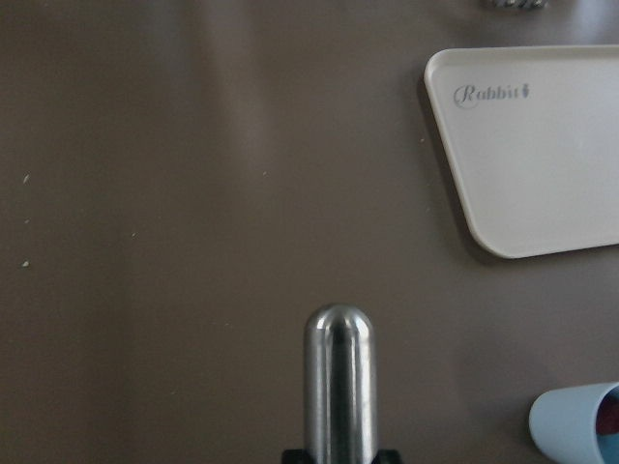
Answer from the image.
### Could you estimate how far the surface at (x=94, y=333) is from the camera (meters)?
0.307 m.

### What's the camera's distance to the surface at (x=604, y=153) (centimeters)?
37.0 cm.

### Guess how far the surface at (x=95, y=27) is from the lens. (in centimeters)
36.0 cm.

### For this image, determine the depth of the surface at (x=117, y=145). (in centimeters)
33.9 cm.

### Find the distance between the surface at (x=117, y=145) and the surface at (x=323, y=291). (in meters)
0.189 m.

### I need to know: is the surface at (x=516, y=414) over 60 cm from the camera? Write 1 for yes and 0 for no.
0

